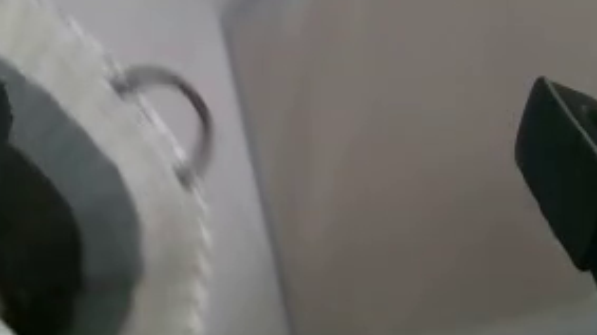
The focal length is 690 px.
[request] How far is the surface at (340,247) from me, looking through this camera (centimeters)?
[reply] 141.2 centimeters
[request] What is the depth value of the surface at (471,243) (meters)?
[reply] 1.243 meters
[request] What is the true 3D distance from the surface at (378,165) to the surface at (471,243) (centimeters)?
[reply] 23.1 centimeters
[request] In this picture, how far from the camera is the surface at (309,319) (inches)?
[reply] 57.2 inches
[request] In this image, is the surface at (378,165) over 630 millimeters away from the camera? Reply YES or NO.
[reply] YES
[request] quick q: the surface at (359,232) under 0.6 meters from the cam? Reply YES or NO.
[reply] NO
